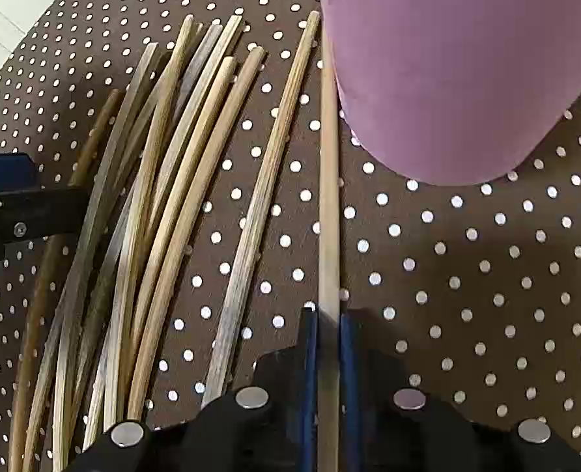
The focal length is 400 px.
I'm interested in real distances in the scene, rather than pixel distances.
est. distance the spot at (x=169, y=218) to the spot at (x=56, y=303): 0.071 m
line length the spot at (x=254, y=13) to the spot at (x=461, y=354): 0.168 m
the spot at (x=56, y=303) observed depth: 0.159 m
the spot at (x=314, y=336) or the spot at (x=316, y=18) nearer camera: the spot at (x=314, y=336)
nearest pick (the spot at (x=461, y=354), the spot at (x=169, y=218)): the spot at (x=461, y=354)
